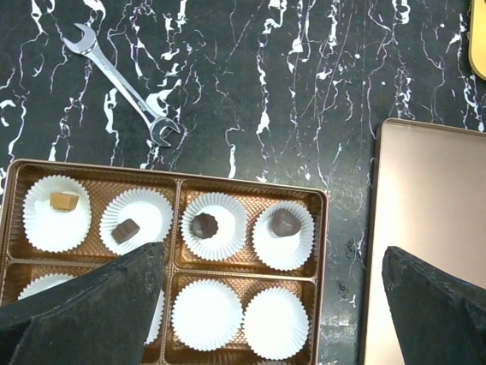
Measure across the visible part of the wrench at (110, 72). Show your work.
Actual span ≈ 14.5 cm
Endpoints: (80, 39), (168, 135)
Span in pixels = sqrt((168 - 80)^2 + (135 - 39)^2) = 130 px
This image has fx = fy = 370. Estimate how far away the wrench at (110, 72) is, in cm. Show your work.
Depth = focal length * actual span / span in pixels = 370 * 14.5 / 130 = 41.3 cm
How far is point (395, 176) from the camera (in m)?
0.476
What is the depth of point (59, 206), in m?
0.386
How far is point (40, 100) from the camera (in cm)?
40.9
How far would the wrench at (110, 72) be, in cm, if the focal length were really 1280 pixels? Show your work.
Depth = focal length * actual span / span in pixels = 1280 * 14.5 / 130 = 142.8 cm
